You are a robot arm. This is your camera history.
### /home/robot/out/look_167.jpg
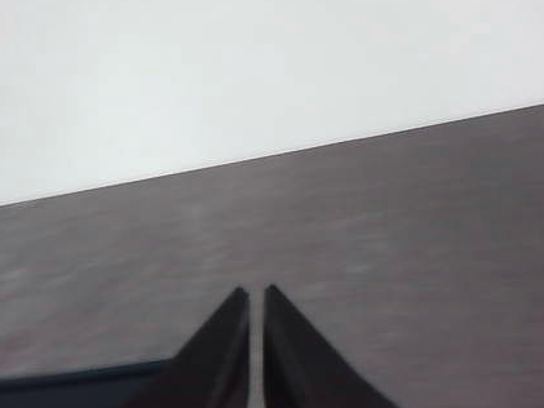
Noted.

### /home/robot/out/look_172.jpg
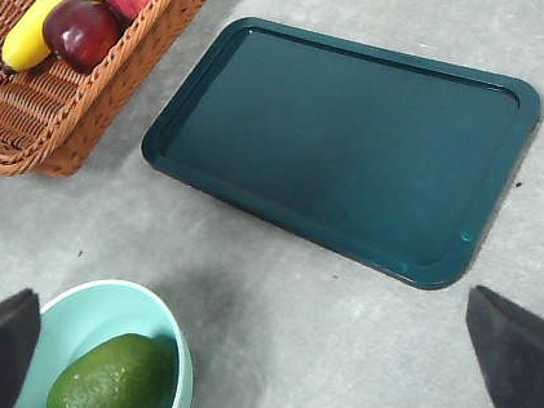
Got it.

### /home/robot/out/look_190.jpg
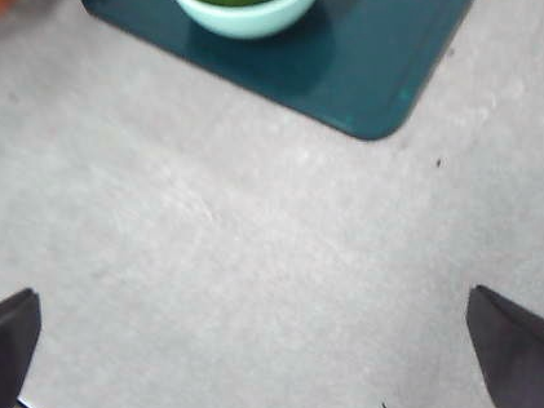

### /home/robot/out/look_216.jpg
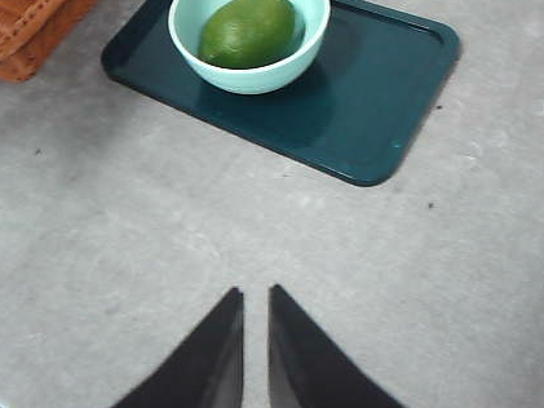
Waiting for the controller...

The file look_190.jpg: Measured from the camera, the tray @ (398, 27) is 40.9cm away.
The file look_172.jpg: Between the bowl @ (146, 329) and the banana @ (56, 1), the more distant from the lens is the banana.
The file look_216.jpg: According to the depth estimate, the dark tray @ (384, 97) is 44.4cm from the camera.
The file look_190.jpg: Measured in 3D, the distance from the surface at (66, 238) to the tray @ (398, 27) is 26.8cm.
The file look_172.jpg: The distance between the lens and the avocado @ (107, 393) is 33.6cm.
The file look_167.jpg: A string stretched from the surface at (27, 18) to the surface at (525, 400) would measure 68.9cm.
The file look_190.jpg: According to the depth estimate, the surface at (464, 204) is 36.5cm from the camera.
